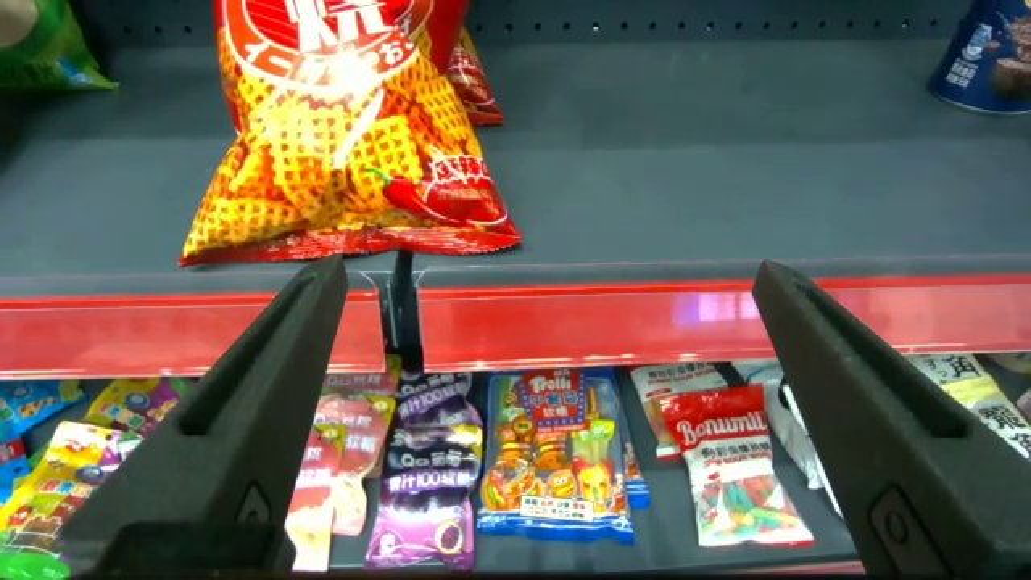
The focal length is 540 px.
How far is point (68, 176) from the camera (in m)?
0.269
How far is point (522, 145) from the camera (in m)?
0.290
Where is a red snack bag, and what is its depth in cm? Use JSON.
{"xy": [746, 513], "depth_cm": 48.8}
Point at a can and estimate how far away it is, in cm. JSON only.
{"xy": [983, 73], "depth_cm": 31.6}
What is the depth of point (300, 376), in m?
0.098
